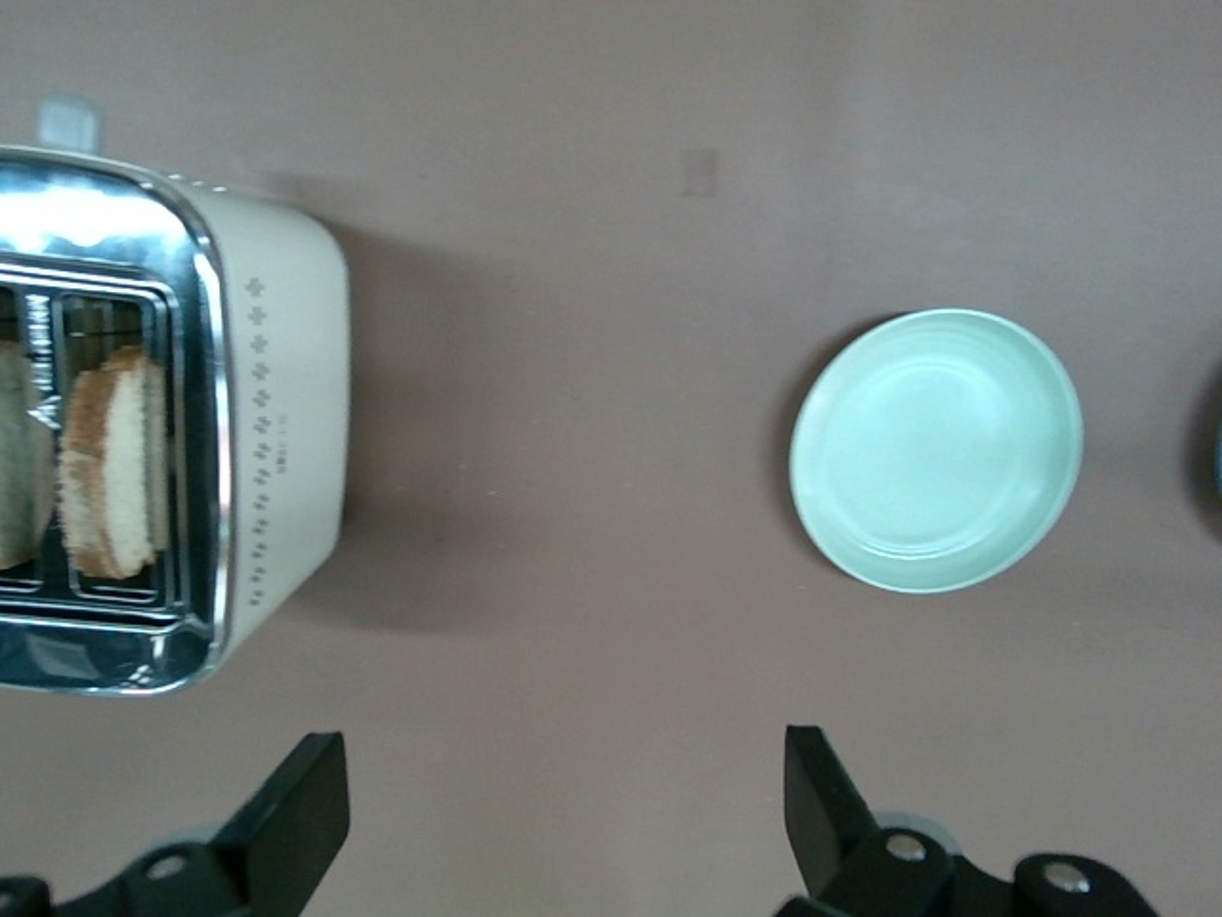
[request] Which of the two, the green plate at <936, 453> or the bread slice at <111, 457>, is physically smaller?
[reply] The bread slice.
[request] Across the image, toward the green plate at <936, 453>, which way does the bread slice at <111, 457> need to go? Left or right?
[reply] Right.
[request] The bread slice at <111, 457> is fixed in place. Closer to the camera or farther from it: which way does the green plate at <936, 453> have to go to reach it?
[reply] Closer.
